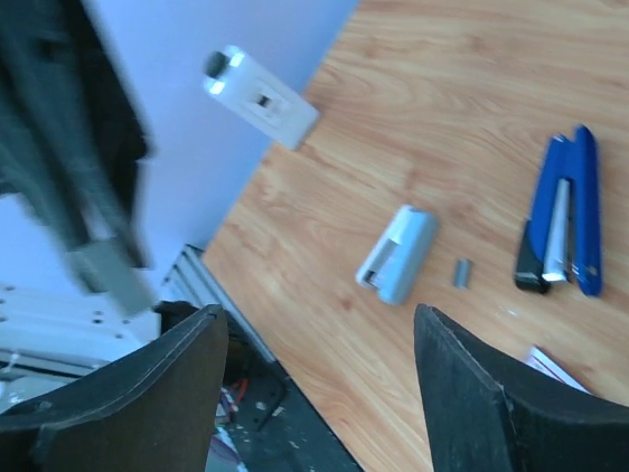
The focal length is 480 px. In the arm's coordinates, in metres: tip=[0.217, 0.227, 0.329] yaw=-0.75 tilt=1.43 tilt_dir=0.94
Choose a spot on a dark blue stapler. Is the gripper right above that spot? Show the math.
Dark blue stapler: at (566, 201)
Spot straight below the gripper: (589, 434)
Error right in the picture ≈ 0.034 m, after correcting for the viewing angle (in raw pixels, the point is left of the landing spot)
Error up in the picture ≈ 0.183 m
Picture right, in the arm's axes = (cos(yaw), sin(yaw)) = (cos(-0.75), sin(-0.75)) = (0.732, -0.682)
Picture up, in the arm's axes = (-sin(yaw), cos(yaw)) = (0.682, 0.732)
Move = error right × picture right + error up × picture up = 0.034 × (0.732, -0.682) + 0.183 × (0.682, 0.732) = (0.150, 0.111) m
Goal = tip + move = (0.217, 0.227) + (0.150, 0.111) = (0.367, 0.338) m
Length of the move = √(0.150² + 0.111²) = 0.187 m
Lined up (within 0.02 m)? 0.187 ≥ 0.02, so no
